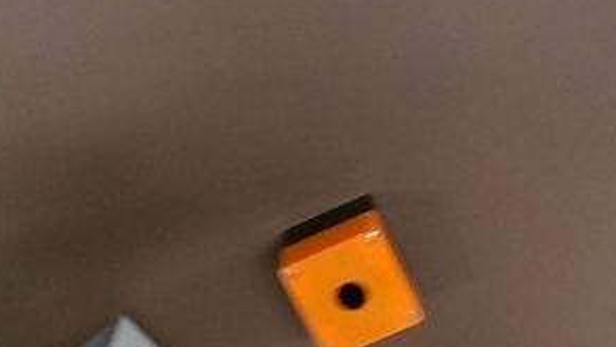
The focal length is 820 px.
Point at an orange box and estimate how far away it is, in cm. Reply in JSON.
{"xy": [341, 270], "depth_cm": 54.7}
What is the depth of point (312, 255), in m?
0.545
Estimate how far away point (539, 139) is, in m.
0.591
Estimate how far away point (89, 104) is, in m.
0.578
